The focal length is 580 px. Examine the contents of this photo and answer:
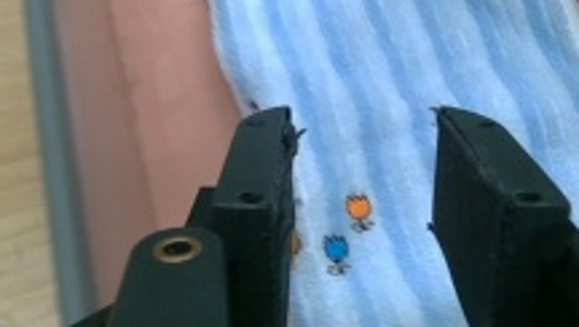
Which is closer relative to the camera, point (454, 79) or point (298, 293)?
point (298, 293)

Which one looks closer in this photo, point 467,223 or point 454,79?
point 467,223

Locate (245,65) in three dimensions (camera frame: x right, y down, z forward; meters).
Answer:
(-0.016, -0.036, 0.213)

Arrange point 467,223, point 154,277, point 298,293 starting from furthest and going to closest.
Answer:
point 298,293 → point 467,223 → point 154,277

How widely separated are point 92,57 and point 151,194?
0.182 feet

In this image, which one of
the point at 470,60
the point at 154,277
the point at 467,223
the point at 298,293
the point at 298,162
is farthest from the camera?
the point at 470,60

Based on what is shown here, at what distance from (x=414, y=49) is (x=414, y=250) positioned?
8.0 cm

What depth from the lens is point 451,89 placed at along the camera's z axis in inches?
8.24

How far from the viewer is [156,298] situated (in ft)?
0.211

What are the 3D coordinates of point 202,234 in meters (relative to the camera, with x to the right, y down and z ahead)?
(-0.011, 0.009, 0.074)

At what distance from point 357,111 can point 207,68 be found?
0.237 feet

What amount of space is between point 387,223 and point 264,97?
6.2 cm

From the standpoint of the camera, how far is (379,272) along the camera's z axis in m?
0.175

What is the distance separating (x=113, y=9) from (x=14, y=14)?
0.046m

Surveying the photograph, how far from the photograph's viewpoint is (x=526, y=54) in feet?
0.704

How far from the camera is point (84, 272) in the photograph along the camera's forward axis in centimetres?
11.4

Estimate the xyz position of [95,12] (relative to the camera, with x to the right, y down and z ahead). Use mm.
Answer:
(-71, -56, 211)

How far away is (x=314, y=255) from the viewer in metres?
0.177

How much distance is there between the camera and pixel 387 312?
0.552 feet

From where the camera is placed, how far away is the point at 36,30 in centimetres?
14.2

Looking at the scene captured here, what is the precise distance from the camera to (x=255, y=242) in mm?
77
